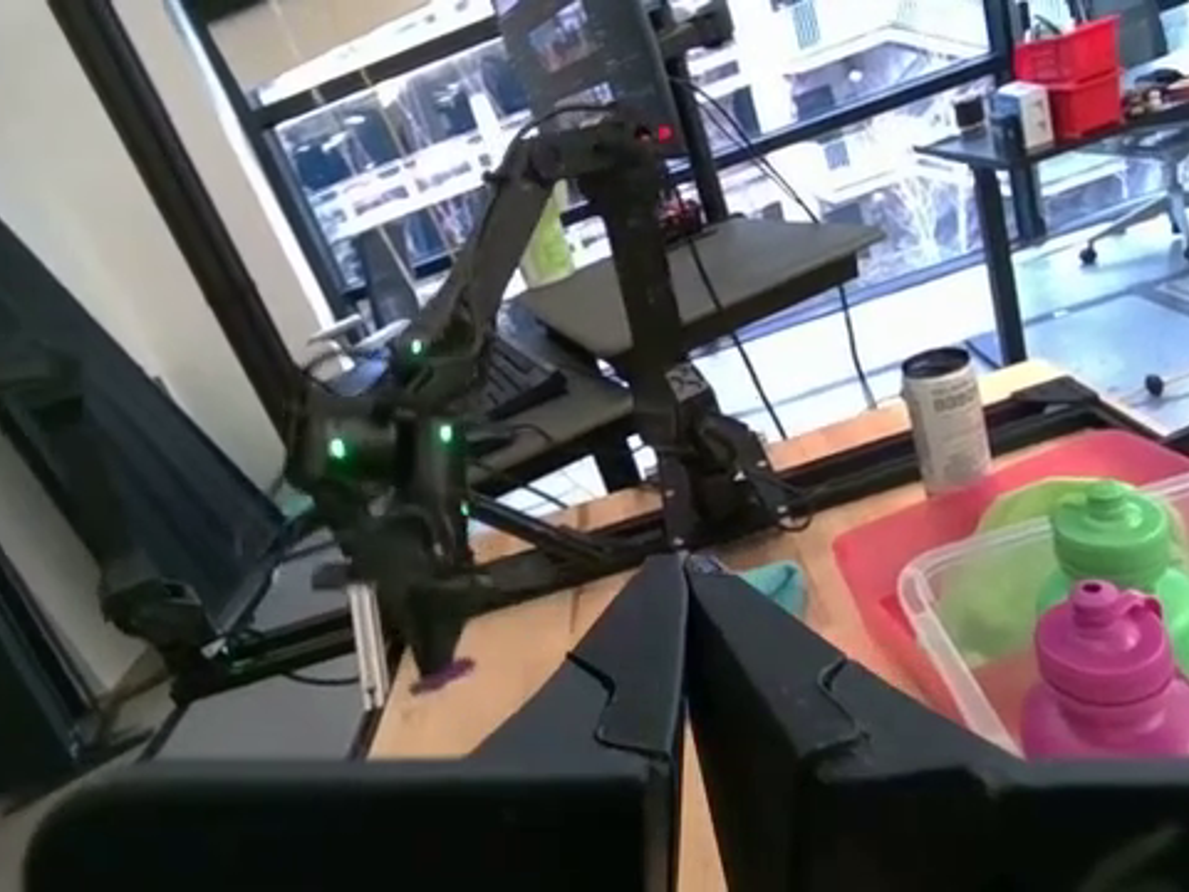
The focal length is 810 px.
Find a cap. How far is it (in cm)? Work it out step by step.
Location: (1103, 645)
Edges: (1085, 581), (1115, 701)
Size in pixels = sqrt((1115 - 1085)^2 + (701 - 581)^2) = 124 px
Physical size ≈ 4.6 cm
Distance from the camera = focal length * physical size / size in pixels = 810 * 4.6 / 124 = 30.0 cm
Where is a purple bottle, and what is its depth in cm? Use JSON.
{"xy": [1113, 704], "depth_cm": 30.6}
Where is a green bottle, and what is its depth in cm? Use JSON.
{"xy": [1113, 529], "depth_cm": 36.3}
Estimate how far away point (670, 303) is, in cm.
75.0
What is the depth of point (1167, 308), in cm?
280.6
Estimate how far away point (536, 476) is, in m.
1.060
